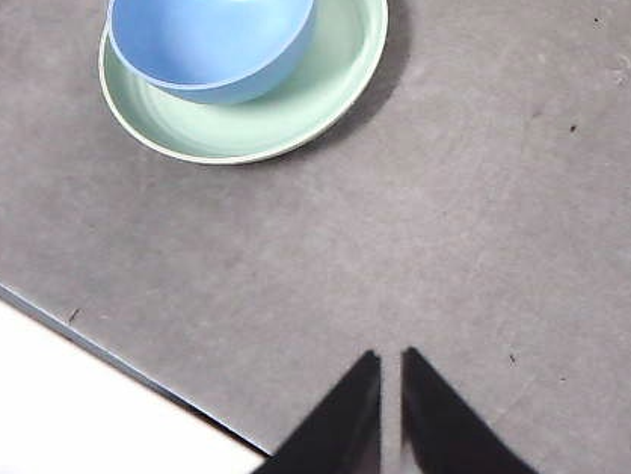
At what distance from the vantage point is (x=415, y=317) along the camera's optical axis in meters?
0.391

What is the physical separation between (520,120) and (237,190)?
18.7 cm

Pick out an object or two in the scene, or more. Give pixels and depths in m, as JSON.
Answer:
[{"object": "blue bowl", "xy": [210, 5], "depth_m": 0.481}]

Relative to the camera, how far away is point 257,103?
46.3 centimetres

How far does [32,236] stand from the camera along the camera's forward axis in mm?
472

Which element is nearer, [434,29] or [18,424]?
[18,424]

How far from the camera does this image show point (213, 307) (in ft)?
1.390

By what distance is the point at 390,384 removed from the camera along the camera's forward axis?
38.2 cm

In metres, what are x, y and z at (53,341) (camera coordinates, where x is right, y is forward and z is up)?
(-0.159, 0.441, -0.064)

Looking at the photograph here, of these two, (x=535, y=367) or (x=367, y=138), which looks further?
(x=367, y=138)

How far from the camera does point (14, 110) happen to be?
20.18 inches

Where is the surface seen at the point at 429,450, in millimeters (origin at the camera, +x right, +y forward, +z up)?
(15, 87, -27)

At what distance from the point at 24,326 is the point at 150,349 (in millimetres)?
86

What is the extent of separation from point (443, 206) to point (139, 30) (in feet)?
0.750

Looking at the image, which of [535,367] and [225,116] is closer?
[535,367]

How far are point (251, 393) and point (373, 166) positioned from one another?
0.155 m

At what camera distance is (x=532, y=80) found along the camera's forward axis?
42.4 centimetres

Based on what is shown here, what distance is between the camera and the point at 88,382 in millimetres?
426
